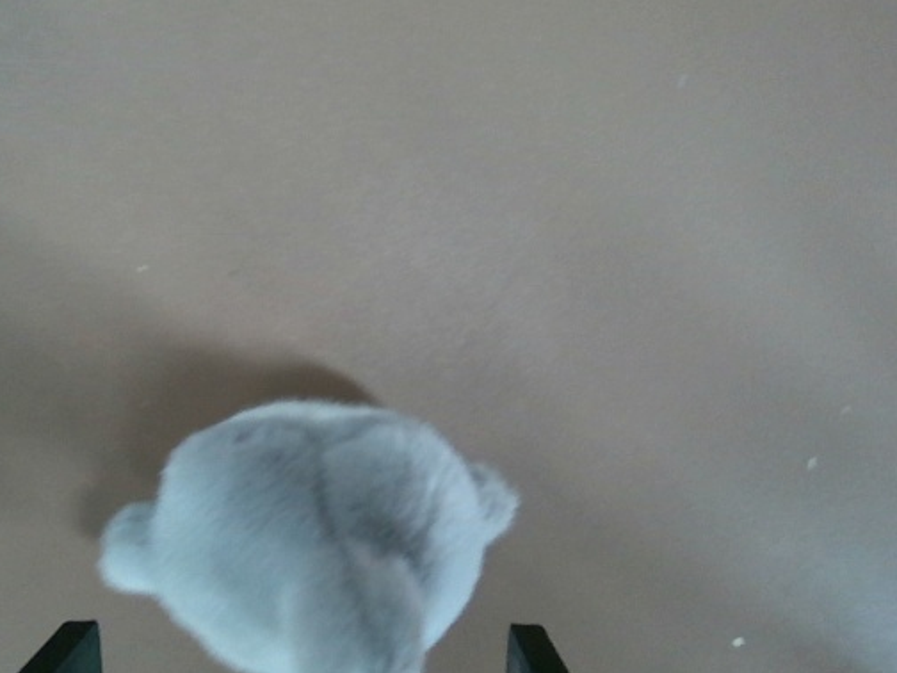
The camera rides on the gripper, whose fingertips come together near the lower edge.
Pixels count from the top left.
Does pointing the jaws straight at the grey plush toy at column 315, row 558 require an upward or a downward shift in the gripper camera image? Answer: up
Estimate how far the grey plush toy at column 315, row 558 sits to the left or right of the gripper tips. Answer in millimeters. Roughly is fine. Answer: 3 mm right
